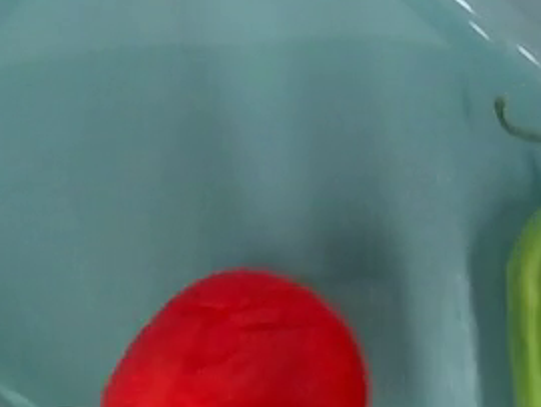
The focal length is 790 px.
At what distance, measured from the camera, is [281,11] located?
250mm

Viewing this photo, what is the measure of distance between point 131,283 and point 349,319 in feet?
0.227

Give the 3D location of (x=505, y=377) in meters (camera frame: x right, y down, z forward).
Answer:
(0.073, 0.054, 0.235)

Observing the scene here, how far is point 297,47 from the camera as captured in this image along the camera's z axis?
0.249 metres

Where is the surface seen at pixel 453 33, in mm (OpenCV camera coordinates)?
(56, -51, 242)

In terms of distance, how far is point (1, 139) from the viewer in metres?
0.257

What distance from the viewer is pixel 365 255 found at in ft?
0.795

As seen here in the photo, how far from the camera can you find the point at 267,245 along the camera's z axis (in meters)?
0.246

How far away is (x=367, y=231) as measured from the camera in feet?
0.796

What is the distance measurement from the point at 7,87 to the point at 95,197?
0.142 feet

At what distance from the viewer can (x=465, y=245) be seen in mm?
239

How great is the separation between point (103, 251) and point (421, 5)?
0.123 meters

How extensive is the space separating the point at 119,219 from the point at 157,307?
30 millimetres

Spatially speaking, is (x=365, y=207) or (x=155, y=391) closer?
(x=155, y=391)

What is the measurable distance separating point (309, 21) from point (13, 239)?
4.50 inches

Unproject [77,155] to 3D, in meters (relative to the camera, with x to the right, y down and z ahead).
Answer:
(-0.059, -0.014, 0.254)

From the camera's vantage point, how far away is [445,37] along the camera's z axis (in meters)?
0.243

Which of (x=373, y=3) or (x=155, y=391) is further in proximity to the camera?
(x=373, y=3)

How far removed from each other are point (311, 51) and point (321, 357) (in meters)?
0.103

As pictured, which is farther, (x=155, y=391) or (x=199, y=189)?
(x=199, y=189)

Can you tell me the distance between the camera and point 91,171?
0.830ft
